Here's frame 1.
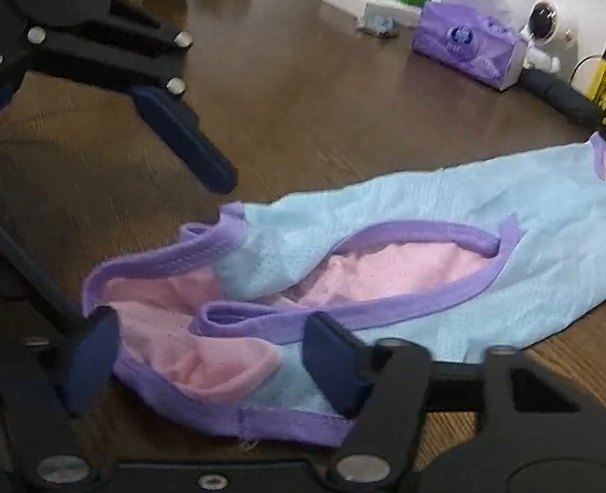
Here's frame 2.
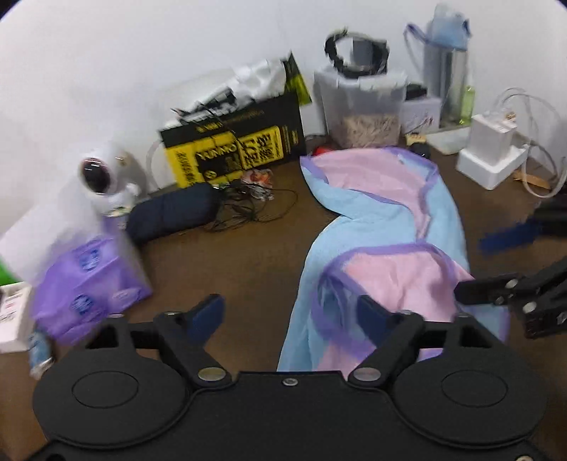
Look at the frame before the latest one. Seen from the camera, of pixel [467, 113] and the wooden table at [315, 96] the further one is pixel [467, 113].
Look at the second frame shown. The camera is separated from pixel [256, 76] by 0.297m.
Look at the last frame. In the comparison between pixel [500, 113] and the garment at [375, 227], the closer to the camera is the garment at [375, 227].
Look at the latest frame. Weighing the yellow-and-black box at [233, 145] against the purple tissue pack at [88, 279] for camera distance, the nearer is the purple tissue pack.
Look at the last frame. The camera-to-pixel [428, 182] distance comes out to 0.318m.
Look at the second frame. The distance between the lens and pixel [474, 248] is 0.244m.
